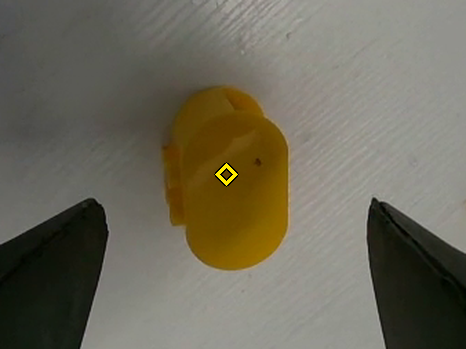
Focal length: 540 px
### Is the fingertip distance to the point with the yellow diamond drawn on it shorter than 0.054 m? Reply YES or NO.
YES

